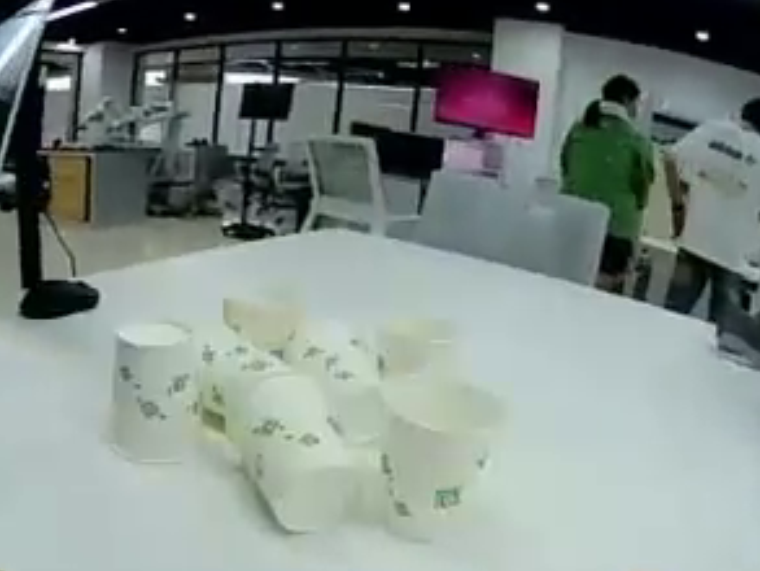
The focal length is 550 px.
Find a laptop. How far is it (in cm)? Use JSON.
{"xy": [3, 68], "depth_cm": 60.6}
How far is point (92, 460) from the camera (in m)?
0.350
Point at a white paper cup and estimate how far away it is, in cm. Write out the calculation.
Position in the image: (418, 343)
Edges: (377, 347), (452, 347)
Apparent size = 452 − 377 = 75 px
Real size ≈ 5.9 cm
Distance from the camera = focal length × real size ÷ apparent size = 550 × 5.9 ÷ 75 = 43.3 cm
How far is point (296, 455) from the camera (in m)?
0.296
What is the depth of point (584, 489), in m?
0.369
